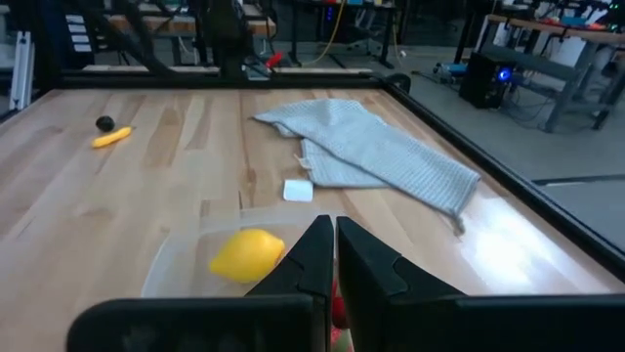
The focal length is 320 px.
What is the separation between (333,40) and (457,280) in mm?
4857

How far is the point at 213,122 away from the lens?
1.837 feet

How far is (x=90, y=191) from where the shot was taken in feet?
1.23

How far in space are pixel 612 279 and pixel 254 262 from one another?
35.6cm

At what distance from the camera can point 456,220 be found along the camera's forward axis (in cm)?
37.5

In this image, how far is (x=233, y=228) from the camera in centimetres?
33.8

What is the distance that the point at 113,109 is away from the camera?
1.912 ft

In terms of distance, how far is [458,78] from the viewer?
4.03 m

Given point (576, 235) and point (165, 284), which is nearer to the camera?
point (165, 284)

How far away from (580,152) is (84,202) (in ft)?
11.46

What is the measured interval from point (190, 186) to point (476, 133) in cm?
299.5

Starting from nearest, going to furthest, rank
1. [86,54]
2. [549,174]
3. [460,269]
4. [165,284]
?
[165,284]
[460,269]
[86,54]
[549,174]

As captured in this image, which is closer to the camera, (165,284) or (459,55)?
(165,284)

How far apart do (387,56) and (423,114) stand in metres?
4.67

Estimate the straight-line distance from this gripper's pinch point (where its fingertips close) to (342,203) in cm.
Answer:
28.1

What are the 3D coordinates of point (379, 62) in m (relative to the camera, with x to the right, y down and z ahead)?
(0.995, -1.609, 4.532)

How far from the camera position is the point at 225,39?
655mm

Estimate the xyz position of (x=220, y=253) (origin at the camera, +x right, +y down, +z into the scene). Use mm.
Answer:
(-72, 63, 254)

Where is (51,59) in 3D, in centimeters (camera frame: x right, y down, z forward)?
(-51.5, -23.0, 62.5)

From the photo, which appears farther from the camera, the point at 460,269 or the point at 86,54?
the point at 86,54

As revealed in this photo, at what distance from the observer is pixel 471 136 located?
2812 mm

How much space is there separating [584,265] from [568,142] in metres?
3.26

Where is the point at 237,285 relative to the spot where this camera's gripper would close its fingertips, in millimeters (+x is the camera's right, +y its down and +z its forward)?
(-74, 78, 168)

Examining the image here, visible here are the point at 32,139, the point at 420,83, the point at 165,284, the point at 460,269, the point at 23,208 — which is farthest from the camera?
the point at 420,83

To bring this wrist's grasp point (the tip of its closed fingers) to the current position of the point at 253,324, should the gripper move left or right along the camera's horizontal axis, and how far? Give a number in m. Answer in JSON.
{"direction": "left", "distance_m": 0.017}

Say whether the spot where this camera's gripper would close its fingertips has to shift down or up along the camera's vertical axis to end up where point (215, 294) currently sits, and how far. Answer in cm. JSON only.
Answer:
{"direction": "down", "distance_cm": 8.3}

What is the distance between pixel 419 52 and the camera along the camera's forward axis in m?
5.15
